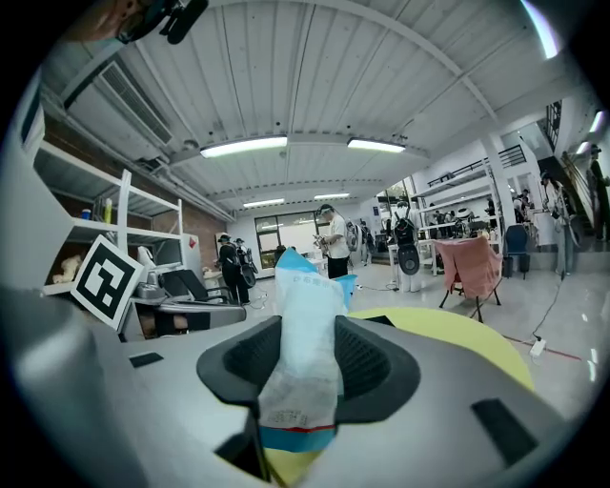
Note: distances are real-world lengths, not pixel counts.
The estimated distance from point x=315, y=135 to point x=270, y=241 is 145.2 inches.
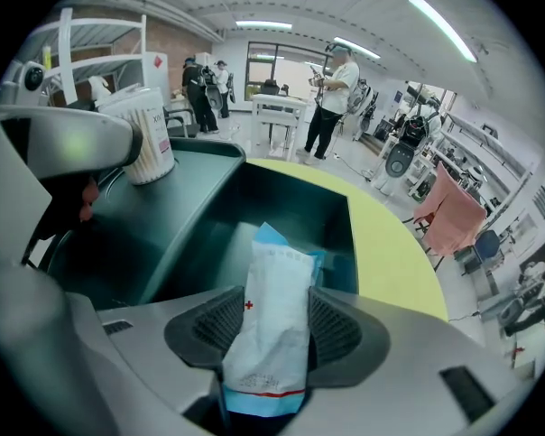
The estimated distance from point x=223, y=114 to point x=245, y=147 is 90.9 inches.
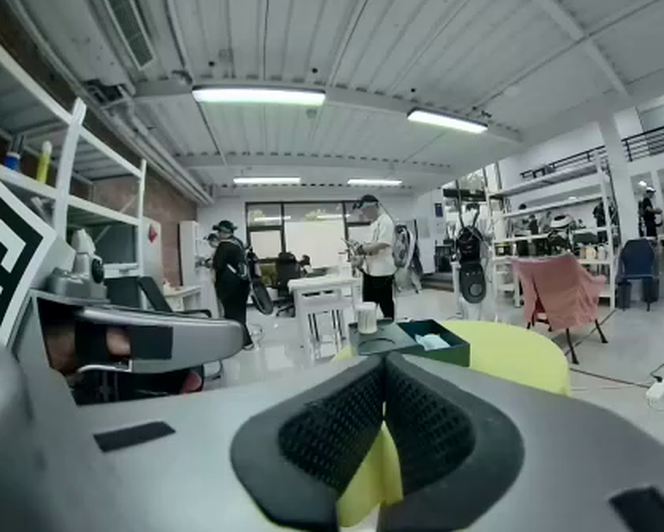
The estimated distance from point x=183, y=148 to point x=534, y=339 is 192.5 inches.
